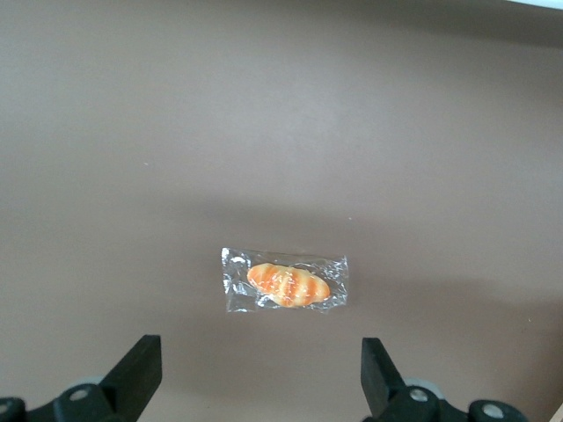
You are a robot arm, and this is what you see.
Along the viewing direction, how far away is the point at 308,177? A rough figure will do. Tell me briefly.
About 54cm from the camera.
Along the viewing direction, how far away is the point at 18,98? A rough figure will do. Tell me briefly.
About 52cm from the camera.
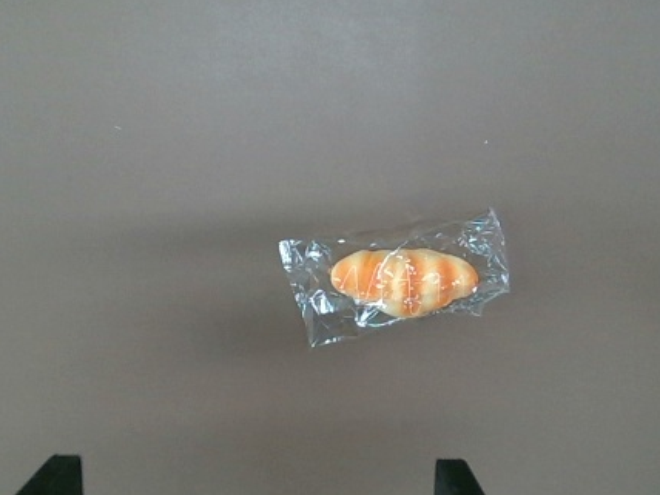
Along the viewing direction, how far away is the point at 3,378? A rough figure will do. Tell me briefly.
About 58cm from the camera.
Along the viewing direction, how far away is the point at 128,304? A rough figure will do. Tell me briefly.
About 57cm from the camera.
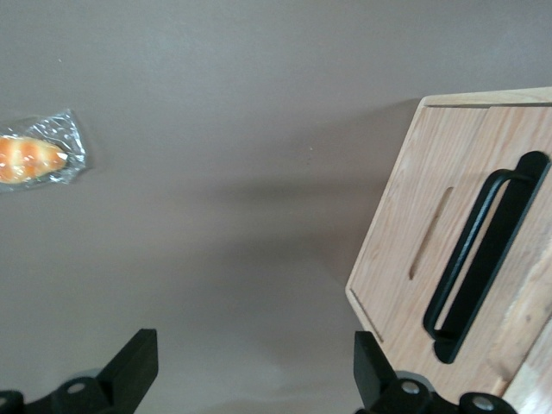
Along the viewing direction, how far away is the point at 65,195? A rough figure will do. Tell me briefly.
About 47cm from the camera.
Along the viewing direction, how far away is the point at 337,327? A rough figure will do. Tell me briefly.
About 60cm from the camera.
